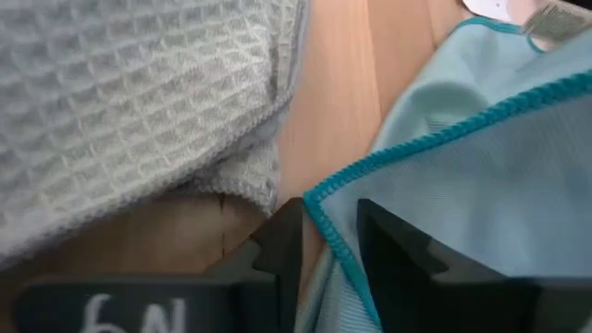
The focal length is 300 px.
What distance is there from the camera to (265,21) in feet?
0.364

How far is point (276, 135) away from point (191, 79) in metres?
0.034

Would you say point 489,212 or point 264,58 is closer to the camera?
point 264,58

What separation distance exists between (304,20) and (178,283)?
0.412 feet

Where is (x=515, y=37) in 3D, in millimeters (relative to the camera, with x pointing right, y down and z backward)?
(152, -91, -209)

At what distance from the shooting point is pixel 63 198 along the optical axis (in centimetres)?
7.5

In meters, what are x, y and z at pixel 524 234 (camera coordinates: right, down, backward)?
(0.108, 0.032, -0.142)

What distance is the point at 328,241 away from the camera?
4.50 inches

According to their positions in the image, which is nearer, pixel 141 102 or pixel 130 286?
pixel 130 286

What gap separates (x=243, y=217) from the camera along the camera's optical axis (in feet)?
0.352

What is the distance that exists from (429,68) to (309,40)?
0.072 m

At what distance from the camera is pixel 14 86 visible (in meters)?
0.065

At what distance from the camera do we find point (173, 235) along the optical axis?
96 mm

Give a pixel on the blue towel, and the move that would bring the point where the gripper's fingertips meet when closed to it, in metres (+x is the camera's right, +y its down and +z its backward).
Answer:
[481,193], offset (0.074, -0.006, -0.030)

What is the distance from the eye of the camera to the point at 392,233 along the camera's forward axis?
79 millimetres

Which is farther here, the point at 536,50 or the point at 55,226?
the point at 536,50

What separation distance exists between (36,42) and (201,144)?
1.71 inches

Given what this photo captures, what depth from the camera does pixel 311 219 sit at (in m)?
0.117
